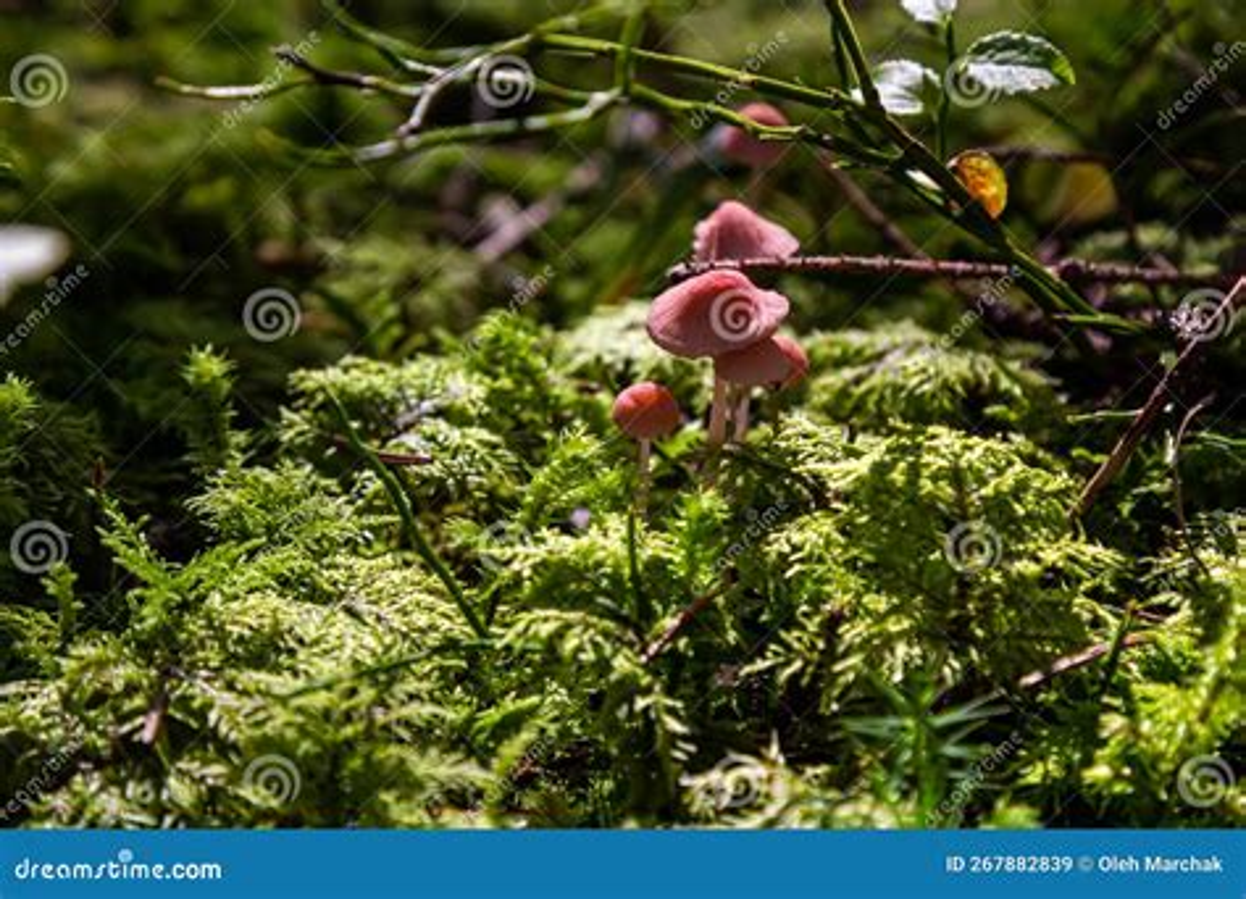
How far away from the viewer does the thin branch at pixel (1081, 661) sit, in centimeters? about 25.6 centimeters
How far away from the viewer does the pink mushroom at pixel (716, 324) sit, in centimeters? about 28.2 centimeters
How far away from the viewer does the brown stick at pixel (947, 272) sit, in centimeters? about 30.1 centimeters
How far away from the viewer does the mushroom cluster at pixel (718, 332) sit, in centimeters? about 28.1 centimeters
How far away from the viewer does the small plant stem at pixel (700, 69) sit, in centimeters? about 29.5 centimeters
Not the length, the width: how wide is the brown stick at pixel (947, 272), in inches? about 0.1 inches
